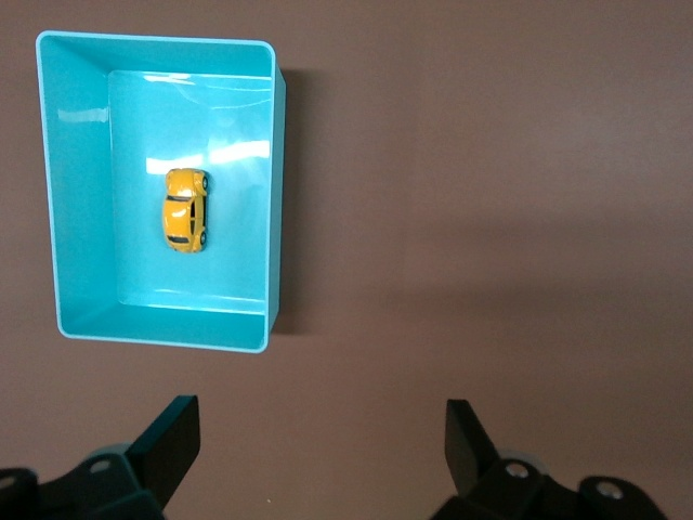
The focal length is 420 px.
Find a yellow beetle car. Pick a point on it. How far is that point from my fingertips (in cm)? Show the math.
Where the fingertips would meet: at (323, 423), depth ≈ 16.4 cm
Yellow beetle car: at (184, 217), depth ≈ 50.3 cm
Forward = object depth − fingertip depth = 50.3 − 16.4 = 33.9 cm
Right of the fingertips ≈ -18.8 cm
Down from the fingertips ≈ -11.9 cm
Straight-line distance = √(forward² + right² + down²) = √(33.9² + (-18.8)² + (-11.9)²) = 40.5 cm
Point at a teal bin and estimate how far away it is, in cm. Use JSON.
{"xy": [138, 107], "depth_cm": 51.3}
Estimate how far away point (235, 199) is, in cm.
53.1
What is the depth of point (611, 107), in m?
0.49
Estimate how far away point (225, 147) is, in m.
0.52
